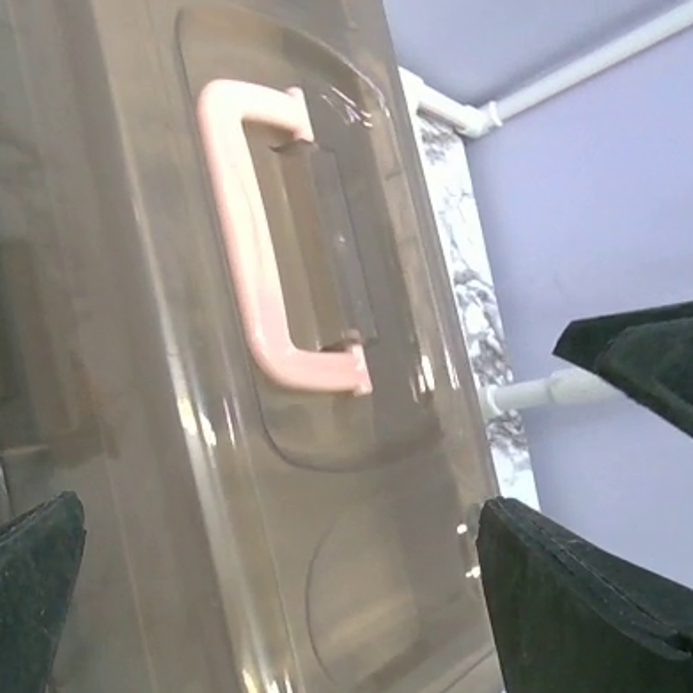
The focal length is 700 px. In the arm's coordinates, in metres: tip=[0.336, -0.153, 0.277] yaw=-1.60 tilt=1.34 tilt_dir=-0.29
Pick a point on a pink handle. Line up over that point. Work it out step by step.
Pink handle: at (227, 103)
Going straight down, the gripper lands at: (146, 543)
Offset right in the image ≈ 0.013 m
Offset up in the image ≈ 0.151 m
Image right, in the arm's axes = (cos(yaw), sin(yaw)) = (cos(-1.60), sin(-1.60)) = (-0.029, -1.000)
Image up, in the arm's axes = (-sin(yaw), cos(yaw)) = (1.000, -0.029)
Move = offset right · image right + offset up · image up = 0.013 · (-0.029, -1.000) + 0.151 · (1.000, -0.029) = (0.151, -0.017) m
Goal = tip + move = (0.336, -0.153) + (0.151, -0.017) = (0.487, -0.170) m
Distance to move = √(0.151² + (-0.017)²) = 0.152 m
Lined up before moving (within 0.02 m)? 0.152 ≥ 0.02, so no
